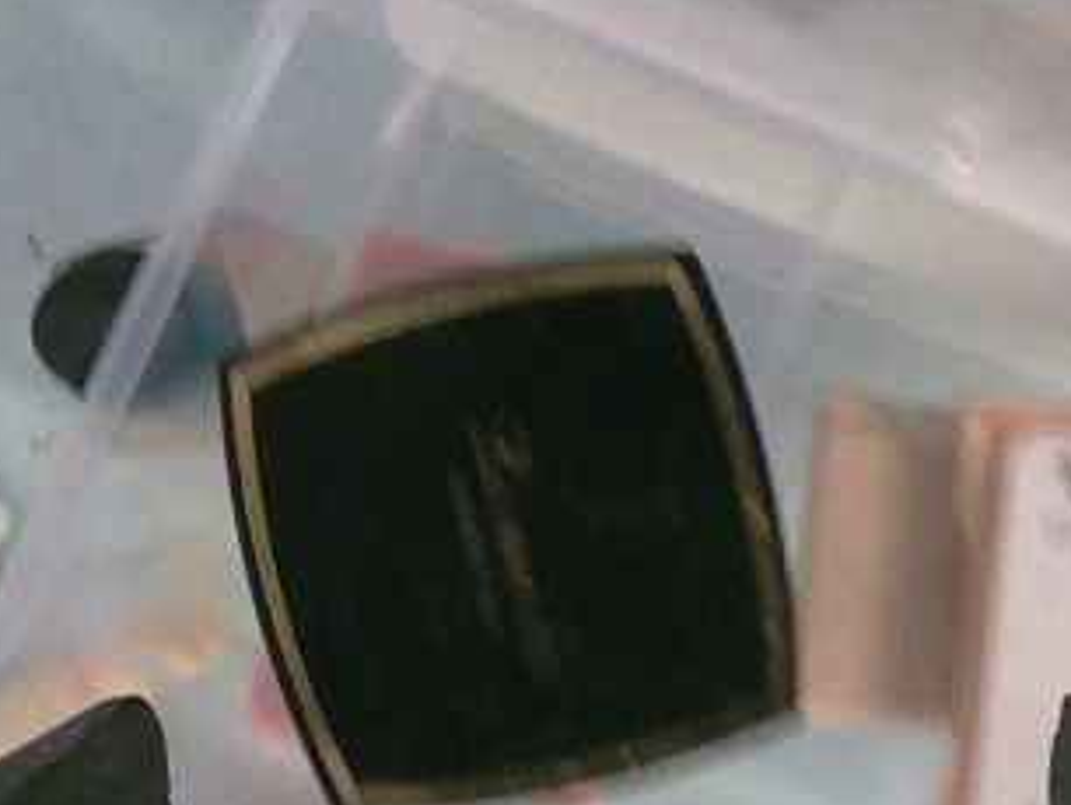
Relative to the black cap @ (78, 316), the black square compact is on the right in the image.
Sliding the black square compact over to the black cap @ (78, 316) would move it in the image in this vertical direction: up.
